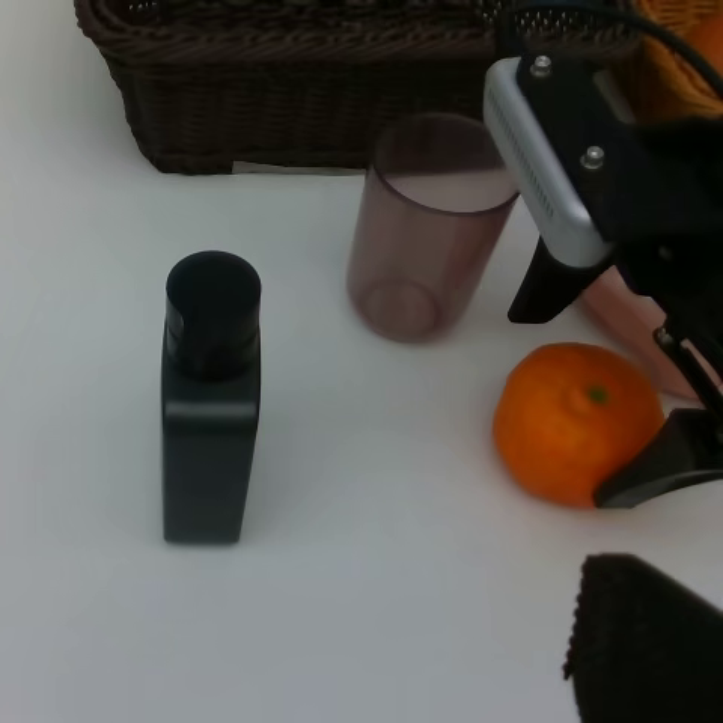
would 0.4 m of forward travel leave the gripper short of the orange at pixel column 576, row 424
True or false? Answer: False
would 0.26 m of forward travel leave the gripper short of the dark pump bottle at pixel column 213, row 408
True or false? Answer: False
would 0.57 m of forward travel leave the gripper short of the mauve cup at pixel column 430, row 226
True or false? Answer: False
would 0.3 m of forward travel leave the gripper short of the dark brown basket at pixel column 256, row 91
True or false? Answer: True
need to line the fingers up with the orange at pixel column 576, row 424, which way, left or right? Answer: Right
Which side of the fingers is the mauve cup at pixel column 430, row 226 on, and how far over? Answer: Right 7.5 cm
